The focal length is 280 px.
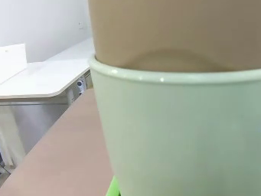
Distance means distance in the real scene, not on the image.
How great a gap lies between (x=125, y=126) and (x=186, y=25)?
35 millimetres

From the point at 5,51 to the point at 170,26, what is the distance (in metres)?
1.561

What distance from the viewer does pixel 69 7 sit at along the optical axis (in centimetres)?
308.6

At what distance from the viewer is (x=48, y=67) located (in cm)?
154.5

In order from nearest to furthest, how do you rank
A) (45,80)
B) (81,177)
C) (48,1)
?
(81,177), (45,80), (48,1)

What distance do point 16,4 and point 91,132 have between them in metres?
1.750

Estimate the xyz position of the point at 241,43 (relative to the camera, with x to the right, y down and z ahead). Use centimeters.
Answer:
(2.8, -1.4, 6.5)

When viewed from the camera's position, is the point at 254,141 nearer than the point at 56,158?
Yes

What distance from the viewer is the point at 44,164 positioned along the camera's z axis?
0.602 metres

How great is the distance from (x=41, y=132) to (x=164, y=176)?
95.69 inches

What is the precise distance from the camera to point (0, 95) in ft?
3.801

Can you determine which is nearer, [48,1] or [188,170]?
[188,170]

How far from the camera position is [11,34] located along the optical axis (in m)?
1.980

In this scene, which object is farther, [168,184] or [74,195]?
[74,195]

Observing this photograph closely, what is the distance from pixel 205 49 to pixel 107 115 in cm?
3.9

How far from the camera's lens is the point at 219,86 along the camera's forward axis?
6.7 cm

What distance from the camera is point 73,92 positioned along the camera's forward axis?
130.0 centimetres

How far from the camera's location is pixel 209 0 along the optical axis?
62mm

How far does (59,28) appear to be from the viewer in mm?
2813

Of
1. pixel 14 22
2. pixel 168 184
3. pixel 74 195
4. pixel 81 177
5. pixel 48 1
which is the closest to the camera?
pixel 168 184

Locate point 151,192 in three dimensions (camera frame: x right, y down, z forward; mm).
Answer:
(7, 32, 89)

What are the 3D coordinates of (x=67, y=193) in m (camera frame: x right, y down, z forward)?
(-0.123, 0.179, 0.499)

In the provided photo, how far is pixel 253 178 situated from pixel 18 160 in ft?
7.635
